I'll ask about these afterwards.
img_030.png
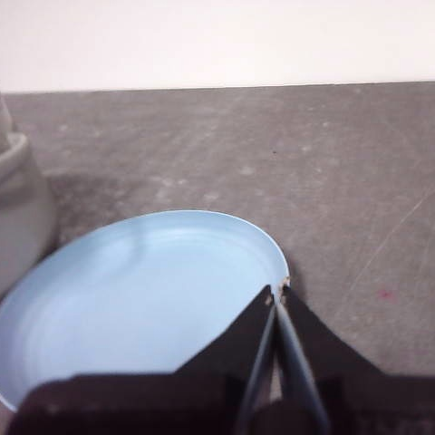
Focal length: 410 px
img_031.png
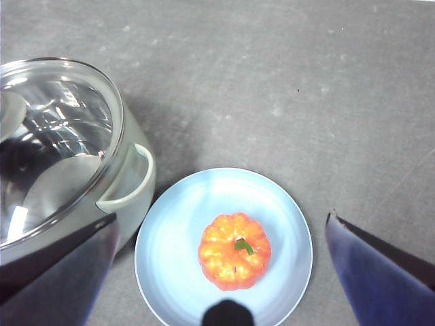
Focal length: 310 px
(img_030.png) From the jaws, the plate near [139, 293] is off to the left as seen in the photo.
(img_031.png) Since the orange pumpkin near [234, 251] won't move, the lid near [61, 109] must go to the right in the image to meet it.
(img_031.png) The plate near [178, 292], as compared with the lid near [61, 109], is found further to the right in the image.
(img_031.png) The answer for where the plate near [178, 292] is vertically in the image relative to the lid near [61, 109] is down.
